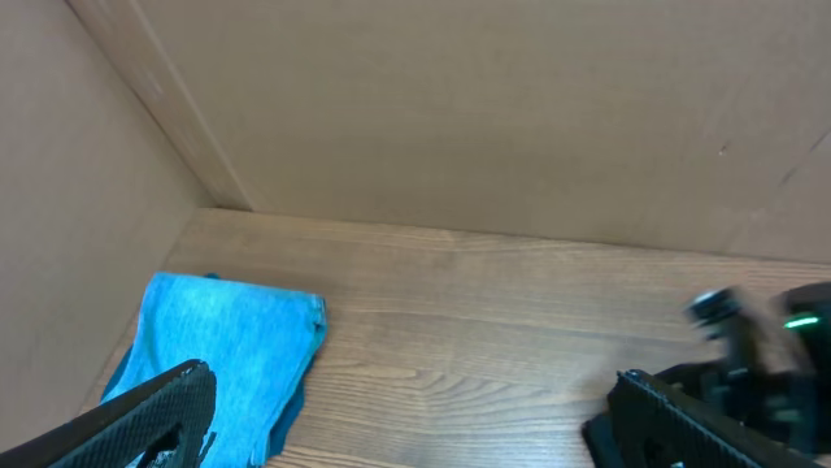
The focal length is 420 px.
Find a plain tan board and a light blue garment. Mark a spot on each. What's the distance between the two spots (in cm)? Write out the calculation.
Plain tan board: pixel (101, 194), depth ≈ 60.4 cm
Light blue garment: pixel (247, 326), depth ≈ 55.9 cm
Gap in the image plane ≈ 29.2 cm
Depth gap = 60.4 − 55.9 = 4.5 cm
Distance = √(gap in the image plane² + depth gap²) = √(29.2² + 4.5²) = 29.5 cm
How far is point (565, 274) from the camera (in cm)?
68.5
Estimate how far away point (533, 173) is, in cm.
61.0
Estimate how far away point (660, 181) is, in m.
0.587
